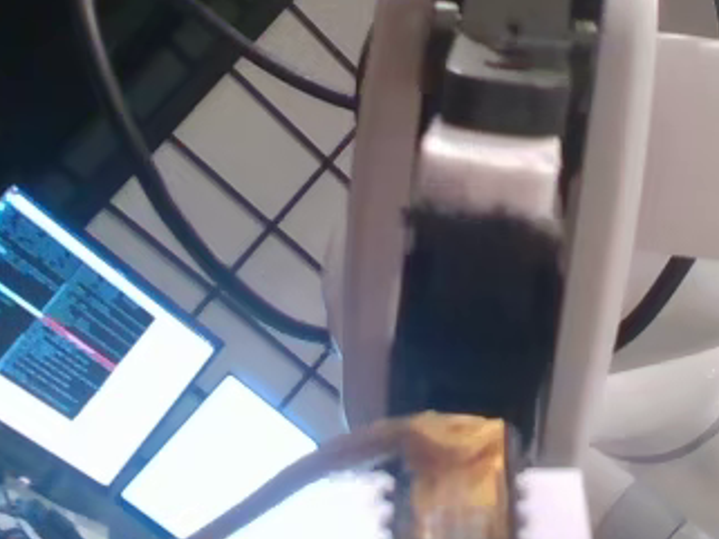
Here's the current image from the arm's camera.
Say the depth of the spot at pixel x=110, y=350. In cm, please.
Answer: The camera is 281.6 cm from the spot at pixel x=110, y=350.
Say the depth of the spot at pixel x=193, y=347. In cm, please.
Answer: The camera is 291.1 cm from the spot at pixel x=193, y=347.
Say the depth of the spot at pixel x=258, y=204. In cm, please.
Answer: The camera is 358.6 cm from the spot at pixel x=258, y=204.
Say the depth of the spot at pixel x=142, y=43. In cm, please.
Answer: The camera is 343.9 cm from the spot at pixel x=142, y=43.
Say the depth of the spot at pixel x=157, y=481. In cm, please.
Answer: The camera is 292.9 cm from the spot at pixel x=157, y=481.
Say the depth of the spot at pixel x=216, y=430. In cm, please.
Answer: The camera is 299.8 cm from the spot at pixel x=216, y=430.
